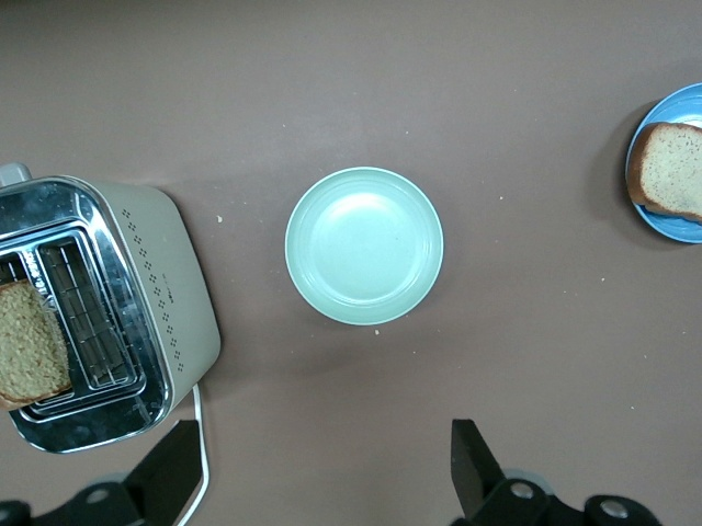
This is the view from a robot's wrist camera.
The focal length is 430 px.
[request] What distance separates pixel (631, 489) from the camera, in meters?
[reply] Pixel (631, 489) sits about 0.612 m away.
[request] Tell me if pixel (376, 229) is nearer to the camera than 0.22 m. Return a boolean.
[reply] False
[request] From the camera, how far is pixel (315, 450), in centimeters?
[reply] Looks like 59.4 cm.
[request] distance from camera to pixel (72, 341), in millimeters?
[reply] Its depth is about 385 mm.
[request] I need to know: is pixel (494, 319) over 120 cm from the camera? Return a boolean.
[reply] False
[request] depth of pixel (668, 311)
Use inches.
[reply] Approximately 22.8 in.
